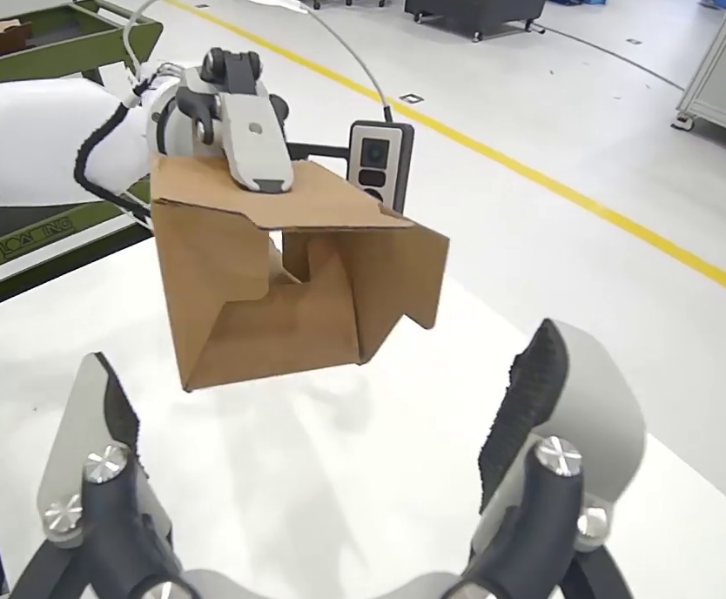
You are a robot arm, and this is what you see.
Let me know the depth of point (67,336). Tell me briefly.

Point (67,336) sits about 497 mm away.

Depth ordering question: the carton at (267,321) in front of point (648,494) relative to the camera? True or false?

true

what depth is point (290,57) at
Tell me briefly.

It's about 2764 mm away.

